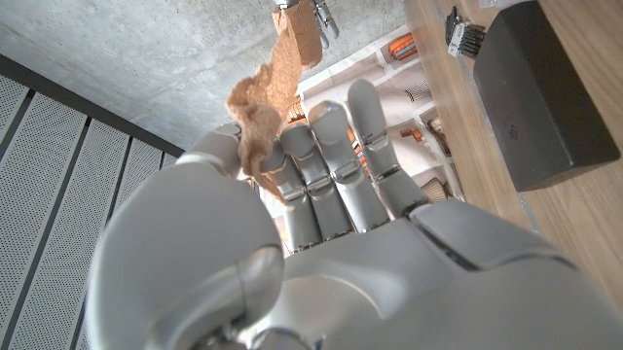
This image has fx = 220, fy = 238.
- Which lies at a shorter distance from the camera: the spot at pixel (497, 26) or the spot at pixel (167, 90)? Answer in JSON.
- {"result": "spot at pixel (497, 26)"}
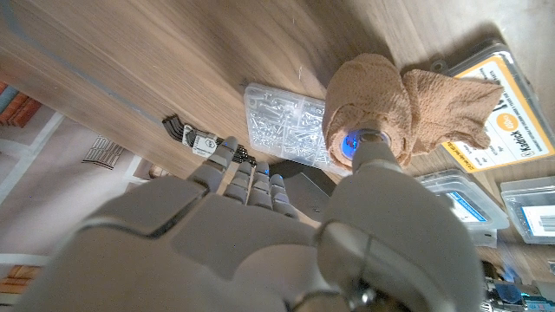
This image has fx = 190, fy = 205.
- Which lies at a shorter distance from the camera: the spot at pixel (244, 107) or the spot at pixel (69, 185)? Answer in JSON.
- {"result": "spot at pixel (244, 107)"}
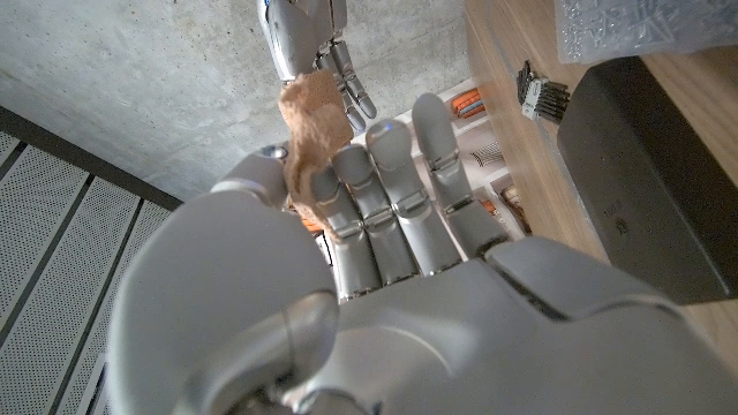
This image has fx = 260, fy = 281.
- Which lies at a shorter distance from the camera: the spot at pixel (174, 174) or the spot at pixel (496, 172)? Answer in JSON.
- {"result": "spot at pixel (496, 172)"}
